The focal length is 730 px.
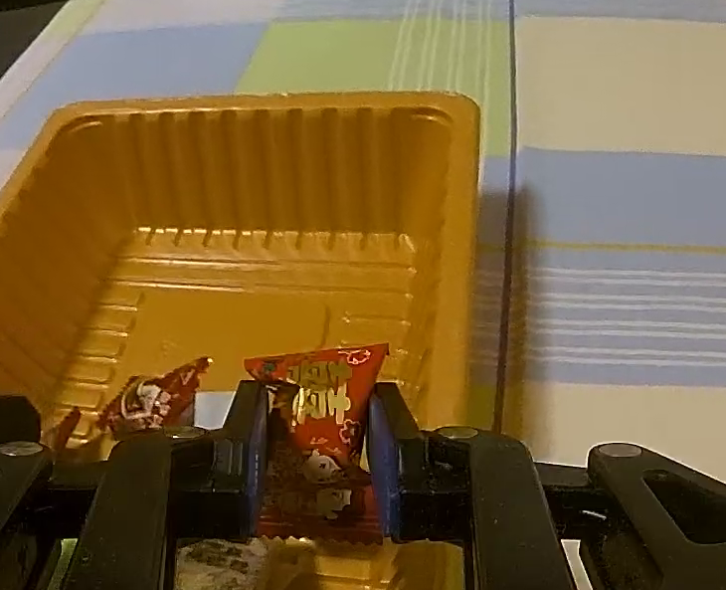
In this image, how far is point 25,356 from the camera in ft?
1.003

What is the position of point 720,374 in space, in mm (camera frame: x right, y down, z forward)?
(146, 35, 279)

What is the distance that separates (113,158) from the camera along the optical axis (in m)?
0.359

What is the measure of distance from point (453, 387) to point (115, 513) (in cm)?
15.8

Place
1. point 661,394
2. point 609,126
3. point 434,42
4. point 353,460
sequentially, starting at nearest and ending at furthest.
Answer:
point 353,460 → point 661,394 → point 609,126 → point 434,42

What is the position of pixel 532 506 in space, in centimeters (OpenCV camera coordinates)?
(1.9, 2.4, 8.0)

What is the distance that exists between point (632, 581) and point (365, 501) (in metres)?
0.066

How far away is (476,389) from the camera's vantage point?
296 mm

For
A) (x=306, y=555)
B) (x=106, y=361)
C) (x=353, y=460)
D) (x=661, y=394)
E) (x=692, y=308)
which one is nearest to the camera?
(x=353, y=460)

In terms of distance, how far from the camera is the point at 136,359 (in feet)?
1.073

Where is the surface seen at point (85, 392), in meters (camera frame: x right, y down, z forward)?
(-0.124, 0.046, 0.316)

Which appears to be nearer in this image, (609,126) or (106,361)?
(106,361)

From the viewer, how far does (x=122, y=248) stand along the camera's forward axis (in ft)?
1.223

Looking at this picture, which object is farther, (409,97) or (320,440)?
(409,97)

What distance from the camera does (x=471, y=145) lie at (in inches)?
11.83

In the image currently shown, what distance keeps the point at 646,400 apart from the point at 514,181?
5.61 inches

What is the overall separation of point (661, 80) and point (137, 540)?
1.400 feet

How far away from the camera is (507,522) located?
0.077 m

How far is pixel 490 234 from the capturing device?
352 mm

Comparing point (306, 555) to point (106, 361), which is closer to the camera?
point (306, 555)

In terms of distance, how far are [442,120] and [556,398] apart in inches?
5.05

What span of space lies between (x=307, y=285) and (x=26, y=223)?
135 millimetres

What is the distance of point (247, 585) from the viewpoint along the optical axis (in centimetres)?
21.0
